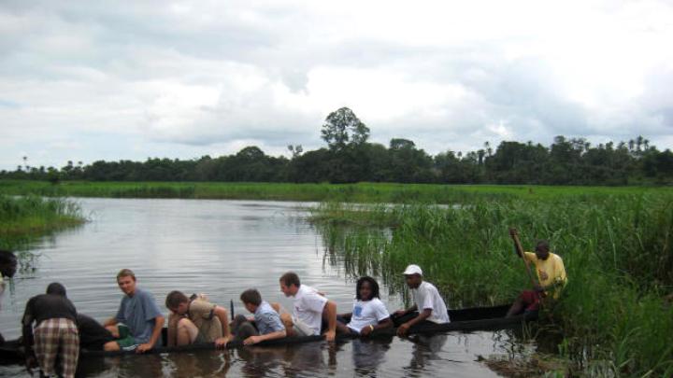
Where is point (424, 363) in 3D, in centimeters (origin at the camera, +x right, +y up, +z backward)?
(120, -238, -880)

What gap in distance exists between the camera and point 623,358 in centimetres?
750

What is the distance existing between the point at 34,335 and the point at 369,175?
69.5 metres

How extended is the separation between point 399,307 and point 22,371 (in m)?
7.03

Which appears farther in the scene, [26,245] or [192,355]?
[26,245]

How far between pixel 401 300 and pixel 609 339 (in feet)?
17.7

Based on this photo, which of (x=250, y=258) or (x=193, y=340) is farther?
(x=250, y=258)

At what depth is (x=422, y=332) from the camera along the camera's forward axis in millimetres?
9875

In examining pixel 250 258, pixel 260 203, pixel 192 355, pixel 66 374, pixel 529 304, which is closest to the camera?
pixel 66 374

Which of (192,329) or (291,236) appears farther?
(291,236)

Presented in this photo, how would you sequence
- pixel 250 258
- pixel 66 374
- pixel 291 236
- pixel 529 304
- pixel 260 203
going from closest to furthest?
pixel 66 374
pixel 529 304
pixel 250 258
pixel 291 236
pixel 260 203

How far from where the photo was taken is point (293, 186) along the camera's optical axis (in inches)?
2434

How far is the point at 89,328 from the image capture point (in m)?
8.20

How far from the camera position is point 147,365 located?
8.23 metres

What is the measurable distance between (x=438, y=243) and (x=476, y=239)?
1.06 meters

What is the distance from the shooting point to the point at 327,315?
941cm

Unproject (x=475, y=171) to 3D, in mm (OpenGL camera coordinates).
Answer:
(15238, 1950, -71125)

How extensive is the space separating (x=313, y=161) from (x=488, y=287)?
6815cm

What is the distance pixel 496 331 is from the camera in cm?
1027

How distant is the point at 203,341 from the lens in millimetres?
8820

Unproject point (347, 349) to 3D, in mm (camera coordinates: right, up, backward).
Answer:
(155, -2317, -9336)

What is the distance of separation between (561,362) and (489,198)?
94.1ft

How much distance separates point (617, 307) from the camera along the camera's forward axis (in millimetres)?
9031
